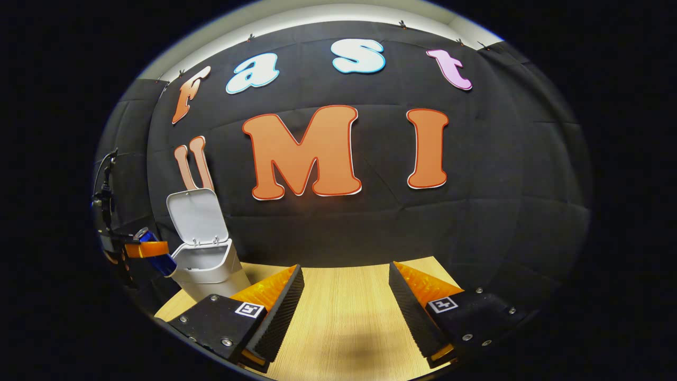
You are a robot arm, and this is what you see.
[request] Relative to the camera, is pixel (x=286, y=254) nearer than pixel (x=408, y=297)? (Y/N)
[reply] N
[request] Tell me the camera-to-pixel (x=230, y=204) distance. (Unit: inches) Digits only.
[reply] 21.8
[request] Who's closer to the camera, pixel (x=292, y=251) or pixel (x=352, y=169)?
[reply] pixel (x=352, y=169)
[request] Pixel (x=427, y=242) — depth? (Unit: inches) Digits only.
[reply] 23.6
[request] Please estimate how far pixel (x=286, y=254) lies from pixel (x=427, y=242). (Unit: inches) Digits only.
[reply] 22.8
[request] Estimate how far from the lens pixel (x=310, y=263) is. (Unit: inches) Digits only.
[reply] 26.2
